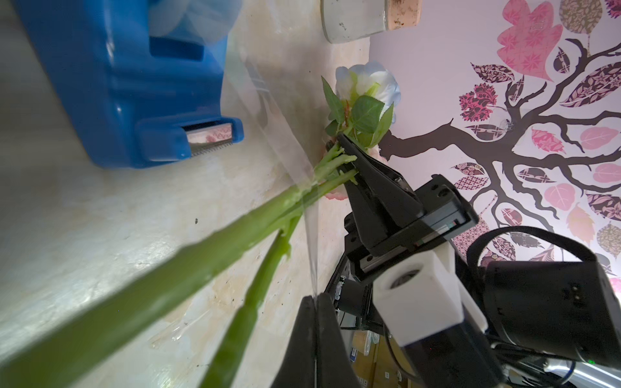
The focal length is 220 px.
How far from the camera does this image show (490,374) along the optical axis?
81 millimetres

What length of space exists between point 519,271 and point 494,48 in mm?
592

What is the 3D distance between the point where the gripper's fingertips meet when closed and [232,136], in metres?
0.08

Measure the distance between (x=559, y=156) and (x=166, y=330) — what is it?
0.81m

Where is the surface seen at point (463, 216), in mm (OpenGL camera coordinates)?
(103, -20, -150)

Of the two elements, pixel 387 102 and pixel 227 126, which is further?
pixel 387 102

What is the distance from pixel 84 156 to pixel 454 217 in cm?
20.3

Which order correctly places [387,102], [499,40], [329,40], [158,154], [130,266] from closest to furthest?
[158,154]
[130,266]
[387,102]
[329,40]
[499,40]

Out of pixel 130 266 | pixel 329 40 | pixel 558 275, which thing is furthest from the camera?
pixel 329 40

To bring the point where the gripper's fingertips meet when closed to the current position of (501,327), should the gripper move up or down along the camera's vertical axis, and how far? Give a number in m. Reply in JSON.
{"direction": "down", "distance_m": 0.049}

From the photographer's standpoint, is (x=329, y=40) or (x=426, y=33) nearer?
(x=329, y=40)

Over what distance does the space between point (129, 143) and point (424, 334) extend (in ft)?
0.44

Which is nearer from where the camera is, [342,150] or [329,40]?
[342,150]

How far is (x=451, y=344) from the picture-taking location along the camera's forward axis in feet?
0.28

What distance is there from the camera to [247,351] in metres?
0.21

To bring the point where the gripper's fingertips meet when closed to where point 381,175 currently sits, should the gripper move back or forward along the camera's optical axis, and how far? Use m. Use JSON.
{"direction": "forward", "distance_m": 0.063}

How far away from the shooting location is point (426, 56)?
579 mm

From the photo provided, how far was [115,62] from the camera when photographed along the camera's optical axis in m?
0.07

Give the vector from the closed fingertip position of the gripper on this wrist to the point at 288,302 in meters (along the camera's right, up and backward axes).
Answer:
(-0.033, -0.094, -0.193)

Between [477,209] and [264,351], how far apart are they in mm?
656

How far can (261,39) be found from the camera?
0.18 meters

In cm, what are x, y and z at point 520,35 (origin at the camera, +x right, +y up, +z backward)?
(48.0, 32.7, -50.1)

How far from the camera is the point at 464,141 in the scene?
594mm

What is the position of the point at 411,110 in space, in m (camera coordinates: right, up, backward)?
(0.284, 0.205, -0.626)

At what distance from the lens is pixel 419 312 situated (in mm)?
88

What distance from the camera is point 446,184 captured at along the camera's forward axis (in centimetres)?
17.5
